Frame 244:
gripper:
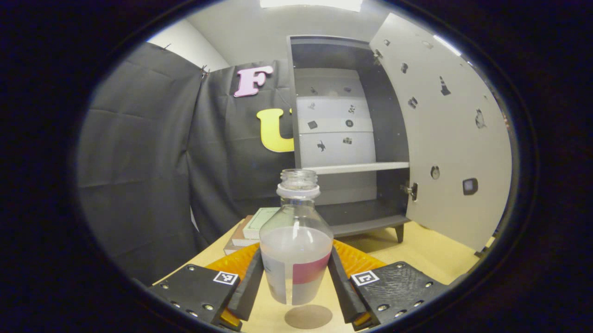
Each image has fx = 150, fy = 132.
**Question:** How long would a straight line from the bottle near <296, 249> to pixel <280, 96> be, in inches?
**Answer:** 40.9 inches

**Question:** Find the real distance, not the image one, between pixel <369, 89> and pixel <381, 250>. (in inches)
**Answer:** 32.3 inches

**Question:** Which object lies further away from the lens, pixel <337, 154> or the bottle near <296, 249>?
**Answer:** pixel <337, 154>

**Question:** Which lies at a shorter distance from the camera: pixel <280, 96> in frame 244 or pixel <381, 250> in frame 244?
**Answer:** pixel <381, 250> in frame 244

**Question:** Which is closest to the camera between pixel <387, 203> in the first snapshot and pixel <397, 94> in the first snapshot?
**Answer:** pixel <397, 94> in the first snapshot

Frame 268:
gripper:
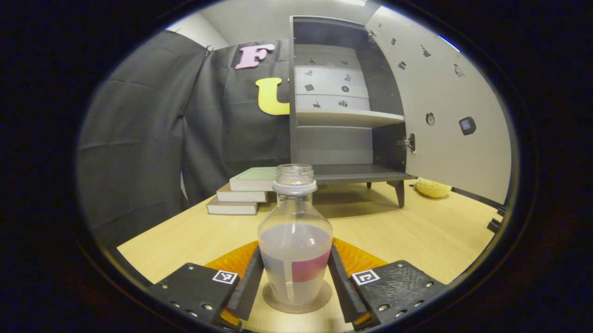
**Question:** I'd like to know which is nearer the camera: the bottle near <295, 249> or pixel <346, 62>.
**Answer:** the bottle near <295, 249>

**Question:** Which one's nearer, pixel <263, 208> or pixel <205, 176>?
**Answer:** pixel <263, 208>

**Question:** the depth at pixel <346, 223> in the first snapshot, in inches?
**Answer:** 17.4 inches

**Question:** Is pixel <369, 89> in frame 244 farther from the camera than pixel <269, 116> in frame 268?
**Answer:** no

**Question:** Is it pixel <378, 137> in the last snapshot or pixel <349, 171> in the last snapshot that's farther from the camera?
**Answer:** pixel <378, 137> in the last snapshot

